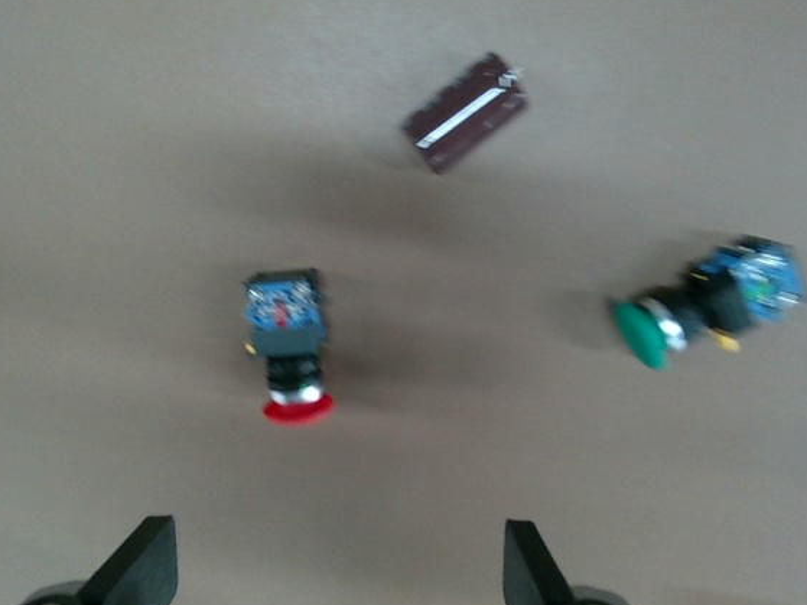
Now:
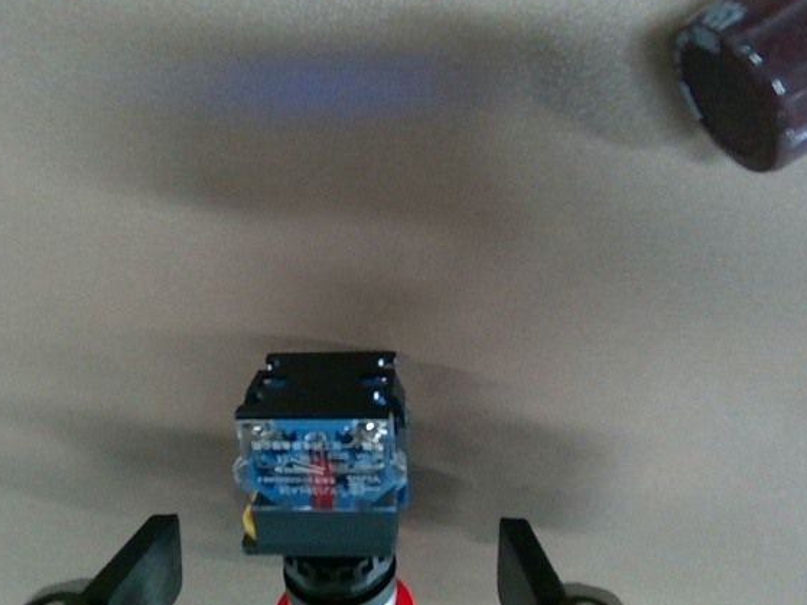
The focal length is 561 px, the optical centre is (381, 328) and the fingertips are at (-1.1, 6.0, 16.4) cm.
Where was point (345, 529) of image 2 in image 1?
[291, 339]
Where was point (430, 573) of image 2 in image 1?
[351, 392]
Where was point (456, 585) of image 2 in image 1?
[366, 397]
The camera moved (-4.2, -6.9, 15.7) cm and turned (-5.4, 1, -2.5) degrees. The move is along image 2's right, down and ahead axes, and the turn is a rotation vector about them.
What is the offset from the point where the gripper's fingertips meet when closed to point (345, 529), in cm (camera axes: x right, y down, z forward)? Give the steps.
Match in image 1: (291, 339)
Lens distortion: small
Without the rotation = (291, 339) rotated by (5.4, -1, 2.5) degrees = (281, 282)
Shift in y = 282 - 529 = -247 px
Pixels from centre = 282 - 328 = -46 px
Depth = (focal length * move down - pixels from centre * move ahead) / shift = (561 * (-6.9) - (-46) * 15.7) / (-247) = (-3870.9 - (-722.2)) / (-247) = -3148.7 / (-247) = 12.7 cm
Right of the camera = (x - centre x) * depth / focal length = (345 - 381) * 12.7 / 561 = -0.8 cm
Down from the camera = (y - centre y) * depth / focal length = (529 - 328) * 12.7 / 561 = 4.6 cm
From the fingertips = (right, down, depth) - fingertips = (-0.8, 4.6, 12.7) - (-1.1, 6.0, 16.4) = (0.3, -1.4, -3.7) cm
Would closing now pinch that exact spot? maybe
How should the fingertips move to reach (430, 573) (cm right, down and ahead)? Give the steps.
Match in image 1: (351, 392)
Lens distortion: small
Without the rotation = (351, 392) rotated by (5.4, -1, 2.5) degrees = (340, 337)
Shift in y = 337 - 573 = -236 px
Pixels from centre = 337 - 328 = 9 px
Depth = (focal length * move down - pixels from centre * move ahead) / shift = (561 * (-6.9) - 9 * 15.7) / (-236) = (-3870.9 - 141.3) / (-236) = -4012.2 / (-236) = 17.0 cm
Right of the camera = (x - centre x) * depth / focal length = (430 - 381) * 17.0 / 561 = 1.5 cm
Down from the camera = (y - centre y) * depth / focal length = (573 - 328) * 17.0 / 561 = 7.4 cm
From the fingertips = (right, down, depth) - fingertips = (1.5, 7.4, 17.0) - (-1.1, 6.0, 16.4) = (2.6, 1.4, 0.6) cm
Would closing now pinch that exact spot? maybe
